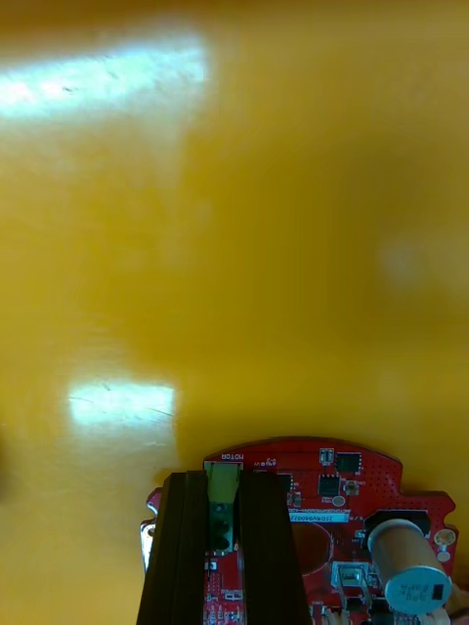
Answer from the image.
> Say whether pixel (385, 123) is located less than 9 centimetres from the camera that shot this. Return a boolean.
true
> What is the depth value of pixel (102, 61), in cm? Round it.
approximately 7 centimetres
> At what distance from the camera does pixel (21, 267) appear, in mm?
approximately 84 millimetres
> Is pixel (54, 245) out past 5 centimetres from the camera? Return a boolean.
true
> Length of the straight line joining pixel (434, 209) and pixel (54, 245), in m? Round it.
approximately 0.08 metres
